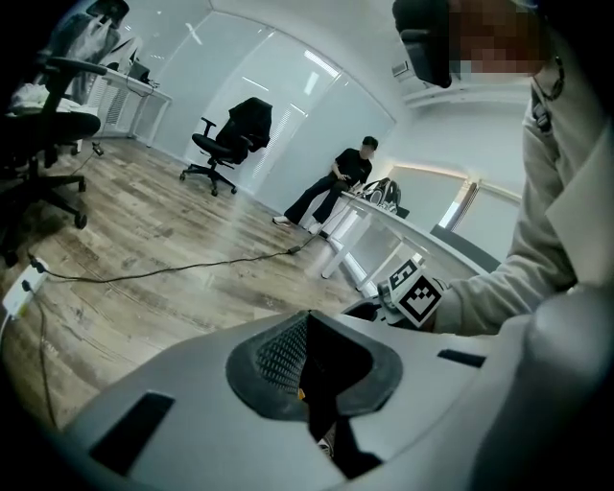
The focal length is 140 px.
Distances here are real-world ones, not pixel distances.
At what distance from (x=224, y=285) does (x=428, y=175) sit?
2.322 m

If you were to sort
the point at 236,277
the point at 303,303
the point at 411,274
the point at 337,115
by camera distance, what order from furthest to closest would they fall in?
the point at 337,115 → the point at 303,303 → the point at 236,277 → the point at 411,274

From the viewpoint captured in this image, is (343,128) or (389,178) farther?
(343,128)

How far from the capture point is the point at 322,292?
3.455ft

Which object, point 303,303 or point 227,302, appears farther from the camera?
point 303,303

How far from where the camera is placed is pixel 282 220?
168.3 centimetres

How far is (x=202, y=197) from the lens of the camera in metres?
1.111

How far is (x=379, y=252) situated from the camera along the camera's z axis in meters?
1.688

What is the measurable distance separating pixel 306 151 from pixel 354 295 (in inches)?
72.64

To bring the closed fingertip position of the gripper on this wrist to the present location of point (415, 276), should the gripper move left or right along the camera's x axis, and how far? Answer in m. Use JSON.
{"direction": "right", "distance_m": 0.139}

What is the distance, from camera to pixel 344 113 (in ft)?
5.146

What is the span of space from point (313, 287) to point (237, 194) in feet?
4.831

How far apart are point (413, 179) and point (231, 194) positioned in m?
2.330

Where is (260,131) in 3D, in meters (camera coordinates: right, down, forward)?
(-0.512, -1.239, 1.347)

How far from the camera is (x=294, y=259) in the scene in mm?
1220

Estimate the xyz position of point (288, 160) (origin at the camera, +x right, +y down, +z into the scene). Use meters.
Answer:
(-0.241, -1.090, 1.763)

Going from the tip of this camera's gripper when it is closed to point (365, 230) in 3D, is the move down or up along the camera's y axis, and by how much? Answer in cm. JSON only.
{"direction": "up", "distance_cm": 15.4}

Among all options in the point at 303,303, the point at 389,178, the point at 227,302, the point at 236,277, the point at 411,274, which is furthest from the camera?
the point at 389,178

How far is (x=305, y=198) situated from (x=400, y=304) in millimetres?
1669

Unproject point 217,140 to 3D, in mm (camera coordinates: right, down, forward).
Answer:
(-1043, -1202, 1333)

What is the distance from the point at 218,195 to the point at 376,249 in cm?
193.9

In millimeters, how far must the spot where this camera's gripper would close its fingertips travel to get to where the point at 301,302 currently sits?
786

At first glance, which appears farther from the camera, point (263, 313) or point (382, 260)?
point (382, 260)

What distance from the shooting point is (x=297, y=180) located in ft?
6.300

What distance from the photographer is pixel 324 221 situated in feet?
5.146

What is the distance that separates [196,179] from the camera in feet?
4.218

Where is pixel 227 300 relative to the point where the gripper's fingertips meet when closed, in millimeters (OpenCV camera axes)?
(-347, 195, 448)
